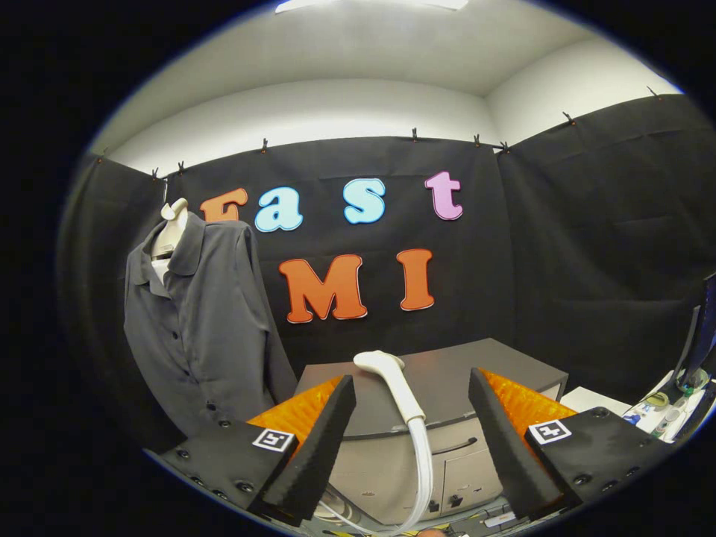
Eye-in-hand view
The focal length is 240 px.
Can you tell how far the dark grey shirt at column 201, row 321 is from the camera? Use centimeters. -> 44.3
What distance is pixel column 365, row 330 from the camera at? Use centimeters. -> 117.9
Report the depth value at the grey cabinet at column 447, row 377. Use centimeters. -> 47.7
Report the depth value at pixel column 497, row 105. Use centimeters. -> 134.9
